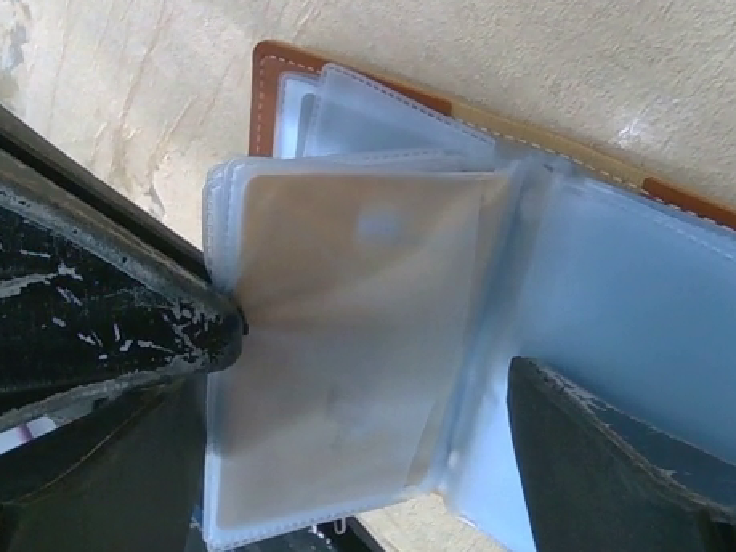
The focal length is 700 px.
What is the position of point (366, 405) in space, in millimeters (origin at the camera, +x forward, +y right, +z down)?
(150, 0, 28)

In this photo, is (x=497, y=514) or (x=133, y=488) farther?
(x=497, y=514)

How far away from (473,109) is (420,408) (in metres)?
0.067

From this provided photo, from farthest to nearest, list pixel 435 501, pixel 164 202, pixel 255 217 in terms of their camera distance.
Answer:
1. pixel 164 202
2. pixel 435 501
3. pixel 255 217

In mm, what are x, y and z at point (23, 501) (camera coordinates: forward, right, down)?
(71, -35, 23)

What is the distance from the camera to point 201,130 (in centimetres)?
21.9

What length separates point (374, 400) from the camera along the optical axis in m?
0.150

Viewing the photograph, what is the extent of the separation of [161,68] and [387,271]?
0.131 metres

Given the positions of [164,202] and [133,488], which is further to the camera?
[164,202]

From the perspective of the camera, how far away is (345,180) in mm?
123

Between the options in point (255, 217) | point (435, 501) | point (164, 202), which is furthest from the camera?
point (164, 202)

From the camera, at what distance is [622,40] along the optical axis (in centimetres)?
12.4

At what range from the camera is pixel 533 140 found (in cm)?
14.2

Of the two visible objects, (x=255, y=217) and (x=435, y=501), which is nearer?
(x=255, y=217)

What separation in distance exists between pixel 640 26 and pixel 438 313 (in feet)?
0.219

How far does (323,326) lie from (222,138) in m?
0.100

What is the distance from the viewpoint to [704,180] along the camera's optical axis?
0.400 feet

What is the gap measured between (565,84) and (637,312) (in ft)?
0.149

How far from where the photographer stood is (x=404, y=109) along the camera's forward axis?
0.157m

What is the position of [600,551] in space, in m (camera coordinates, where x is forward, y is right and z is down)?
(0.091, 0.030, 0.036)

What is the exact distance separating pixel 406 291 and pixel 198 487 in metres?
0.055

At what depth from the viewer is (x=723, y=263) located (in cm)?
11.7

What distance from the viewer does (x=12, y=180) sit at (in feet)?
0.312
